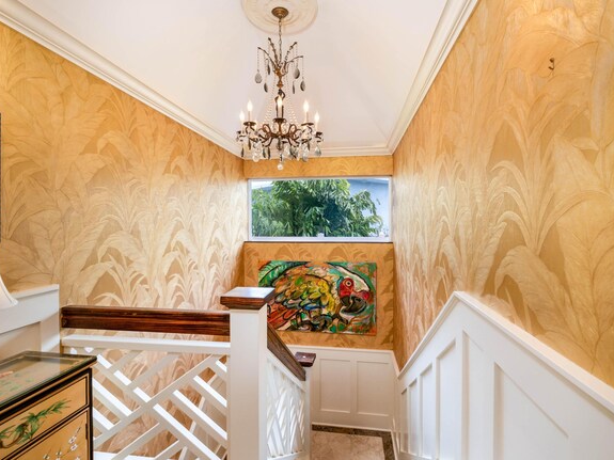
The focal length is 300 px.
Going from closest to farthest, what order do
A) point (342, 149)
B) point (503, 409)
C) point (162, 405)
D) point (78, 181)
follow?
1. point (503, 409)
2. point (78, 181)
3. point (162, 405)
4. point (342, 149)

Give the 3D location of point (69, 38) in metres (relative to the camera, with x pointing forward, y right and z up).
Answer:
(1.56, -1.19, 0.96)

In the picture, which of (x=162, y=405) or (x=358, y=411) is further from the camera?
(x=358, y=411)

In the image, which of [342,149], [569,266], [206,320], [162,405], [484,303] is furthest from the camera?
[342,149]

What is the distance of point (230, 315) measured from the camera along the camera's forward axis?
1284mm

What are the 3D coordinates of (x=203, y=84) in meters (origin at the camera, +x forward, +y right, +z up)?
(2.49, -0.84, 1.18)

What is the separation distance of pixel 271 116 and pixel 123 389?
276 centimetres

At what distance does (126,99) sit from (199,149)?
904mm

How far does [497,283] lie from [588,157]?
52cm

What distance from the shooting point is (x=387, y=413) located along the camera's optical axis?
3650mm

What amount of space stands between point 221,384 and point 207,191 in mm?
2044

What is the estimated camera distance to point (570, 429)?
0.60 m

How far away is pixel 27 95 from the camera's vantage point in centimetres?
141

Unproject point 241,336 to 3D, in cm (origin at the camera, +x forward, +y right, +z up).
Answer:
(127, -27, -44)

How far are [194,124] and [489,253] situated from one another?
254 cm

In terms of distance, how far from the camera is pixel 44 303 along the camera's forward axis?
1477 mm

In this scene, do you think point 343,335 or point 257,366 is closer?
point 257,366

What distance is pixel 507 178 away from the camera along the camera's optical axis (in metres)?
0.93

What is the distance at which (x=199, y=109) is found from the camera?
266 cm

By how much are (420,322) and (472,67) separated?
1683 mm

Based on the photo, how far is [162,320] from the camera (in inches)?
54.3

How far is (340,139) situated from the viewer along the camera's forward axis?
142 inches

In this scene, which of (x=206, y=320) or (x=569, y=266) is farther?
(x=206, y=320)
